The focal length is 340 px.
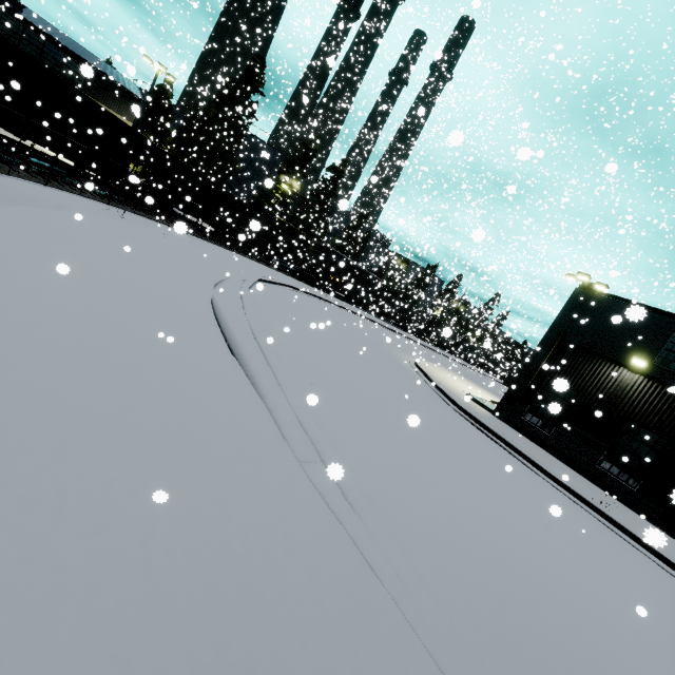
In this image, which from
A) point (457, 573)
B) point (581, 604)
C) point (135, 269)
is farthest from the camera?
point (135, 269)

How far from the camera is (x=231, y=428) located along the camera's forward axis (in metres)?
4.35

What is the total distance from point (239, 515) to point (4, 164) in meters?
17.1

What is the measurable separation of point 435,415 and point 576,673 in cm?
851

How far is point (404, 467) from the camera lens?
6.71 metres

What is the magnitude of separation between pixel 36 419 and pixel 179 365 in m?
2.26

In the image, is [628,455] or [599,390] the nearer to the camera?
[628,455]

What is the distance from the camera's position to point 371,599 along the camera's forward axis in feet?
9.97

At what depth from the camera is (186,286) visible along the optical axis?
9781 mm

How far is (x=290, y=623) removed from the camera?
8.13 ft

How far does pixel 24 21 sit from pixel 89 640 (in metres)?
40.0

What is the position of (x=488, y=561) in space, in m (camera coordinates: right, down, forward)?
(2.32, 3.43, 5.17)

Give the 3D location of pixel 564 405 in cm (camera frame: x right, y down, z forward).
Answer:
(1096, 328, 1628)

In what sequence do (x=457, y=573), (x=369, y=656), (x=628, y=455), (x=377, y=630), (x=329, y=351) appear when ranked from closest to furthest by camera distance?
(x=369, y=656) → (x=377, y=630) → (x=457, y=573) → (x=329, y=351) → (x=628, y=455)

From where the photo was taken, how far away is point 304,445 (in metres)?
4.86

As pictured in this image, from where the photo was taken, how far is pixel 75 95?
18.2 m

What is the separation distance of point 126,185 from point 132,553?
28801 millimetres

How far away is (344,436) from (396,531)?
7.19 ft

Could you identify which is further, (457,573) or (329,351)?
(329,351)

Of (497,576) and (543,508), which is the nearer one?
(497,576)

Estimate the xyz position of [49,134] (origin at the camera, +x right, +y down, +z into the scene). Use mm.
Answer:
(-15398, -10838, 18016)

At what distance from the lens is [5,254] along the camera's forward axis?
18.5 ft

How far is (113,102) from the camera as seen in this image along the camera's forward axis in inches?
1150
